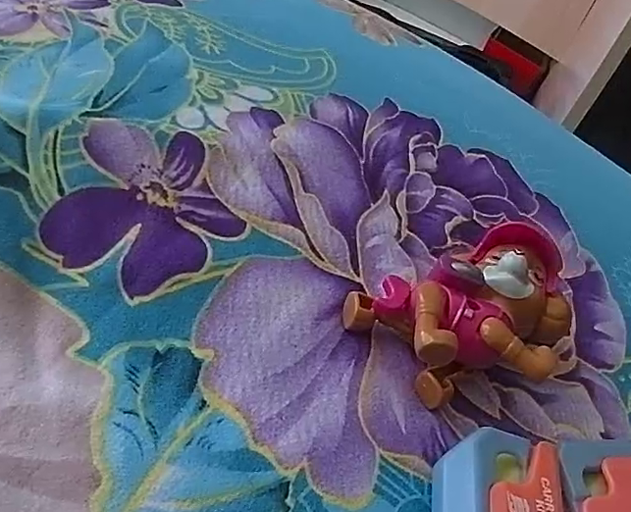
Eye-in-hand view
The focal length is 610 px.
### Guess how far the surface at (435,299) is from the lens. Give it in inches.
7 in

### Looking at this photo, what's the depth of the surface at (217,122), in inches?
9 in

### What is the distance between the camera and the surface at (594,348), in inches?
9 in

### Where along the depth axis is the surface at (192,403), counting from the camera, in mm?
151 mm

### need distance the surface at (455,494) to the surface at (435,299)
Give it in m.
0.06 m

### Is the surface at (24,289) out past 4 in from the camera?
yep

